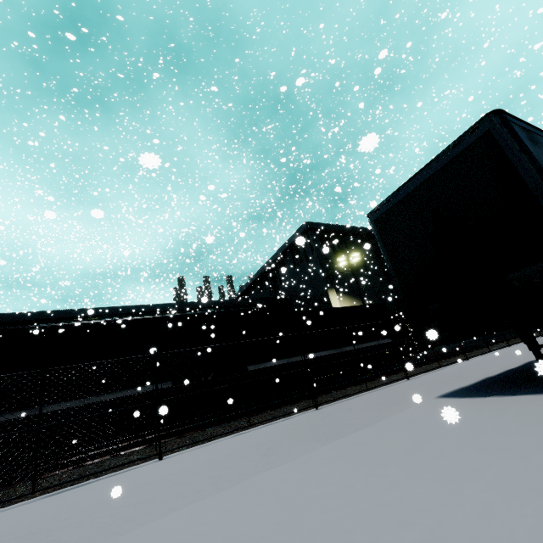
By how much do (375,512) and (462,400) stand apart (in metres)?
3.25

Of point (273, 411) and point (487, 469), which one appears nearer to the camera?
point (487, 469)

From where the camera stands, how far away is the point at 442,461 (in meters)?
2.18

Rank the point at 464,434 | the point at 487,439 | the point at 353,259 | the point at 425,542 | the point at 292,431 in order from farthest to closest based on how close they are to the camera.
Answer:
the point at 353,259 > the point at 292,431 > the point at 464,434 > the point at 487,439 > the point at 425,542

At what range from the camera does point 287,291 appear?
3478 centimetres

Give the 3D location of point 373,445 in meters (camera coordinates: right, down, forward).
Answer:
(1.10, 1.88, 2.93)

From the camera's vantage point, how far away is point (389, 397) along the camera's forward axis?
818cm

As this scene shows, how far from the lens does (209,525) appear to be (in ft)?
6.55

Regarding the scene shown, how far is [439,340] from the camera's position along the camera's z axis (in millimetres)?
4602

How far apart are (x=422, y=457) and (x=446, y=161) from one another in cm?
427

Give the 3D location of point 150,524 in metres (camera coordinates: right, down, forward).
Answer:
(-1.00, 2.09, 2.24)

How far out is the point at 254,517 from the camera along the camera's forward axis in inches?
77.9

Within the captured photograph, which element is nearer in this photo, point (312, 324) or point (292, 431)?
point (292, 431)

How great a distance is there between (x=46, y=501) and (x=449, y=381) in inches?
425

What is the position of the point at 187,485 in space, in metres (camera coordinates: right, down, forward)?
(-1.18, 3.03, 3.85)

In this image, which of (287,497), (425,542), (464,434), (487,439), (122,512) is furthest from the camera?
(122,512)

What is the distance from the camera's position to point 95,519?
3.33 metres

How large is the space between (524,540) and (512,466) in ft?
2.77

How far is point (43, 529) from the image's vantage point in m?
3.23

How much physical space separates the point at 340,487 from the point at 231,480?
2.52m

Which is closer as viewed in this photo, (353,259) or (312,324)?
(312,324)

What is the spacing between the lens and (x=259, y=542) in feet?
5.46

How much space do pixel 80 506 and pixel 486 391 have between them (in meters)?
6.16
